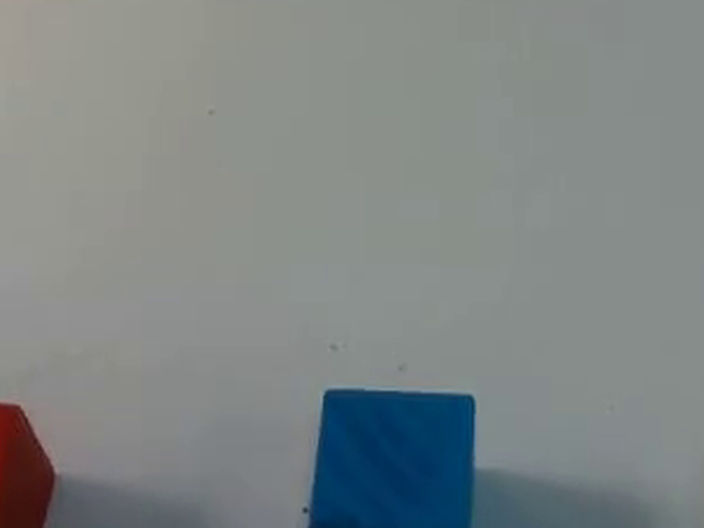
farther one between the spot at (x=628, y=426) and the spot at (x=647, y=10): the spot at (x=647, y=10)
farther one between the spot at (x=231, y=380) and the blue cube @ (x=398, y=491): the spot at (x=231, y=380)
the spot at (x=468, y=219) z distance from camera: 55.4 centimeters
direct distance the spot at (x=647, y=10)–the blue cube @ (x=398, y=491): 27.7 centimeters
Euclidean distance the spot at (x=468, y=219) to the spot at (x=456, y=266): 2.2 centimeters
